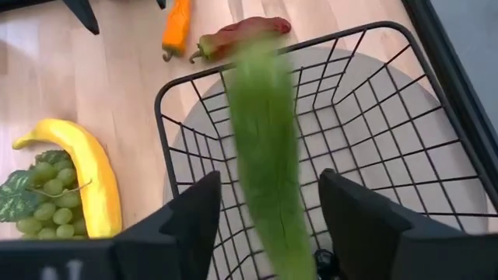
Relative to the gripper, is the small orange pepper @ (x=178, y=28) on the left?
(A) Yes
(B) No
A
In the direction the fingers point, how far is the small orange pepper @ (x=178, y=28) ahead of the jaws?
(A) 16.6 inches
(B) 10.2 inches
B
